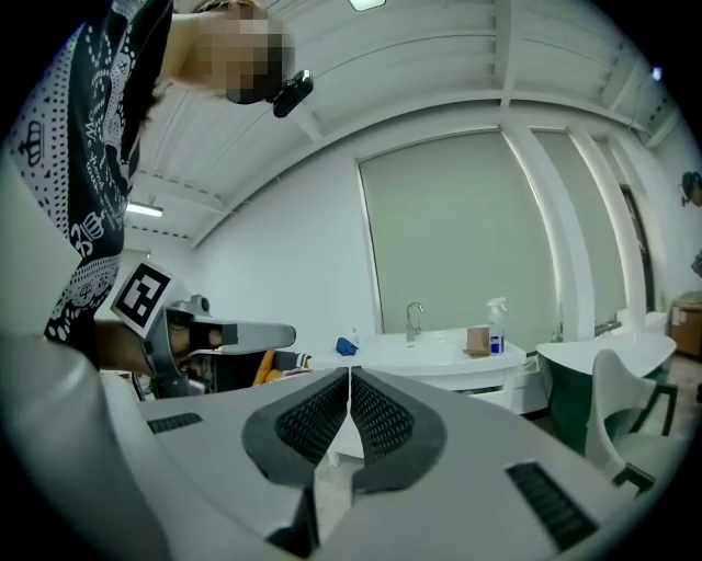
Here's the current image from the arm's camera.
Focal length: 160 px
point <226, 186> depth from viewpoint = 189 centimetres
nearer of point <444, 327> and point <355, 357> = point <355, 357>
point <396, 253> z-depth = 137 centimetres
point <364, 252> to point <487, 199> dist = 117 centimetres
